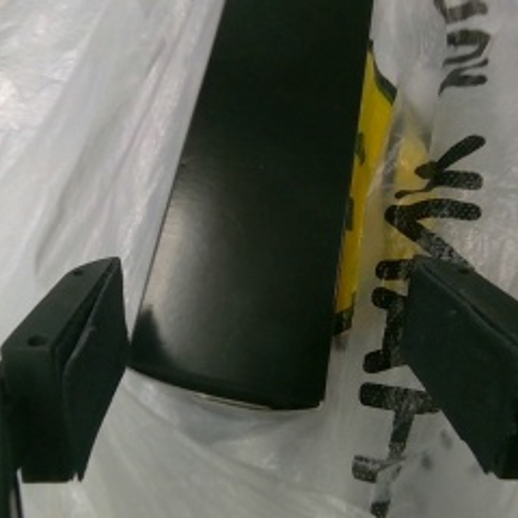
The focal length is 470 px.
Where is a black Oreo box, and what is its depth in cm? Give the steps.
Location: (232, 339)
Opposite edges: (174, 185), (345, 208)
Size in pixels = √((345 - 174)² + (208 - 185)²) = 173 px
Physical size ≈ 4.9 cm
Depth = focal length × physical size / size in pixels = 470 × 4.9 / 173 = 13.3 cm
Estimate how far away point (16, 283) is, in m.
0.18
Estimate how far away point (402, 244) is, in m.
0.14
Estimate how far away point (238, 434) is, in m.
0.15
